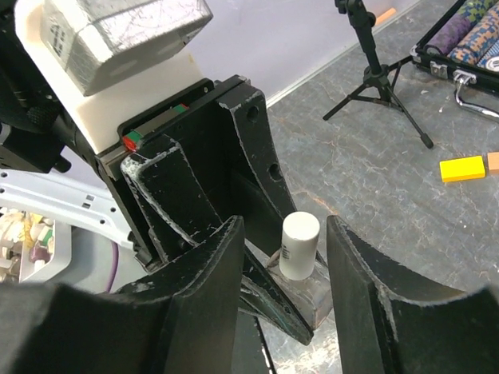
<question>Assuming identical actual sizes, which would cover fewer pixels: the small bottle at (299, 273) or the yellow block at (461, 169)?
A) the yellow block
B) the small bottle</question>
<answer>A</answer>
<question>A curtain is lowered over the photo from its top edge. Which of the small bottle at (299, 273) or the yellow block at (461, 169) gets covered first?
A) the yellow block
B) the small bottle</question>
<answer>A</answer>
<question>Which side of the frame, left or right, would you cut away to lose the yellow block at (461, 169) while keeping the small bottle at (299, 273)?
A) left
B) right</question>
<answer>B</answer>
<question>Measuring how far the yellow block at (461, 169) is from the small bottle at (299, 273), with the tape's end hooked on the yellow block at (461, 169), which way does the tape run across the photo: left or right?
A) left
B) right</question>
<answer>A</answer>
<question>After mirroring the image left-to-right, which would appear higher, the small bottle at (299, 273) or the yellow block at (461, 169)?
A) the yellow block
B) the small bottle</question>
<answer>A</answer>
<question>If the gripper traveled in a straight line from the camera to each object, which trip would be shorter, the small bottle at (299, 273) or the yellow block at (461, 169)?
A) the yellow block
B) the small bottle</question>
<answer>B</answer>
